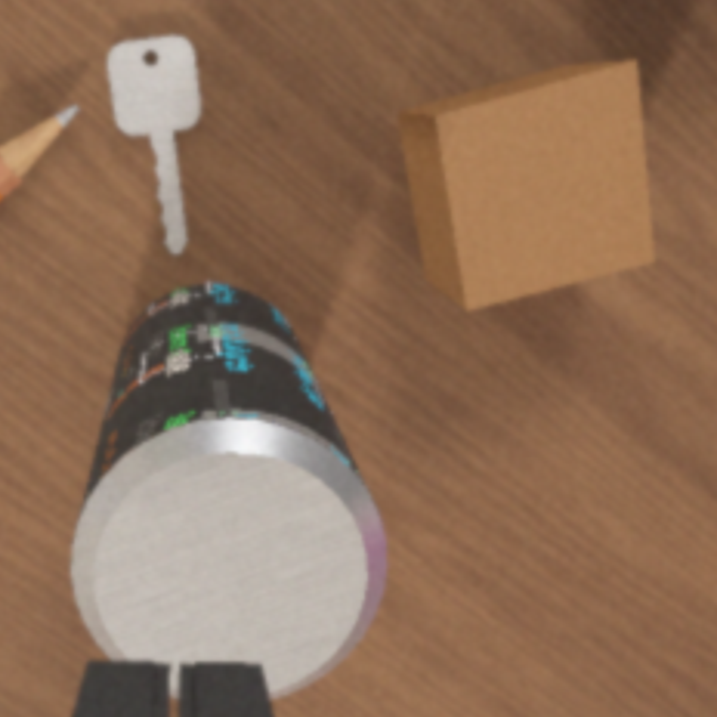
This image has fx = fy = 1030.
(1) Tell me the distance between the camera and the cube near (530, 183). Report lengths in inches. Round it. Answer in JSON.
Solution: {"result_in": 10}
(2) Please report the distance between the lens and the can near (224, 502). Report lengths in inches. Round it. Answer in JSON.
Solution: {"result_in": 6}
(3) Using depth, how far is the cube near (530, 183) from the key near (159, 112) (inches)? Round it. Answer in JSON.
Solution: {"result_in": 4}
(4) Let me know the depth of the key near (159, 112). Report lengths in inches. Round it. Answer in JSON.
Solution: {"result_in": 11}
